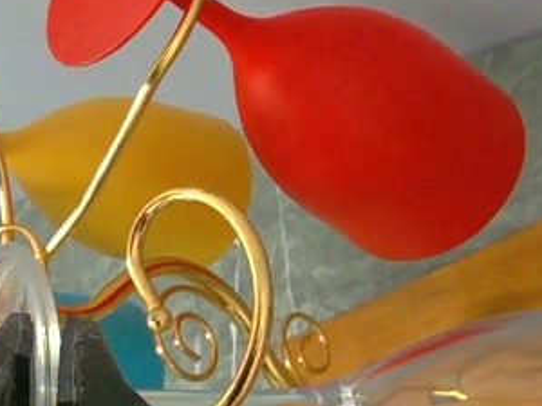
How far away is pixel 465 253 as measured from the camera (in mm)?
504

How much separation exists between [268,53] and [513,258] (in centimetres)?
25.2

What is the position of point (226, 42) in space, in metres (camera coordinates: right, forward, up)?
(-0.016, 0.264, 0.053)

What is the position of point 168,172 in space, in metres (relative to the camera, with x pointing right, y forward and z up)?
(-0.047, 0.356, 0.014)

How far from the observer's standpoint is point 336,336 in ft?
1.727

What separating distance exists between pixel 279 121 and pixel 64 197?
11.2cm

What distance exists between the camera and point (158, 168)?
353 millimetres

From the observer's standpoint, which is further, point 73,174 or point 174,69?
point 174,69

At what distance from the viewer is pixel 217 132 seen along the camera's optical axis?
384 mm

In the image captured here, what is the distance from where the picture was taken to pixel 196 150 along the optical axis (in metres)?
0.369

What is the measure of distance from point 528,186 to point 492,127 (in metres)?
0.201

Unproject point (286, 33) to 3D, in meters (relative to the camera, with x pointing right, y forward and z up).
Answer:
(0.004, 0.271, 0.056)

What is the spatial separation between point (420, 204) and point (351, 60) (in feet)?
0.193

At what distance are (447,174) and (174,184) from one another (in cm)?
12.0

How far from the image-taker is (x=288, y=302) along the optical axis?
58.4 cm

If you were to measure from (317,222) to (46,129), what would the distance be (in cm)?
28.6

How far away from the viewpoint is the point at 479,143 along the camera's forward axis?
302mm

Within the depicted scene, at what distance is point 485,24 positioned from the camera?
1.685 feet

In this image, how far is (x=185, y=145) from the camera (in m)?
0.366
